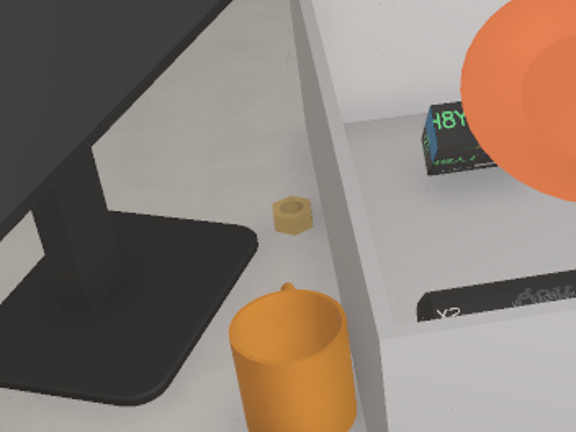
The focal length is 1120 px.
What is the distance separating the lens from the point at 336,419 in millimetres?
740

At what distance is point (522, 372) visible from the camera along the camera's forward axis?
0.509m

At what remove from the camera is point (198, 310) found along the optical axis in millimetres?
873

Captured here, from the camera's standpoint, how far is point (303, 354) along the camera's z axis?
79.3 centimetres

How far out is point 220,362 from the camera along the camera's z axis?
83.4cm

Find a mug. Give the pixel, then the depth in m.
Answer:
(301, 387), 0.713 m

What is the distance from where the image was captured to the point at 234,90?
1.196 meters
